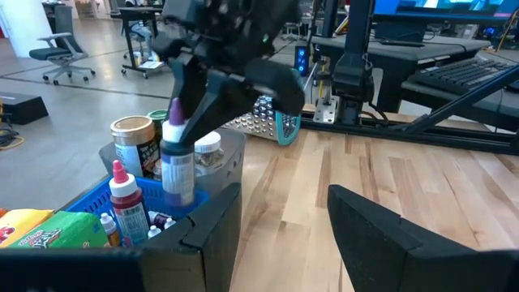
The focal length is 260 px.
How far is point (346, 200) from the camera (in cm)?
8.8
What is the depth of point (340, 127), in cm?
63.0
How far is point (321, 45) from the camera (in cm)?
102.0
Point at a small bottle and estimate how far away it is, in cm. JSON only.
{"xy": [177, 152], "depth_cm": 25.7}
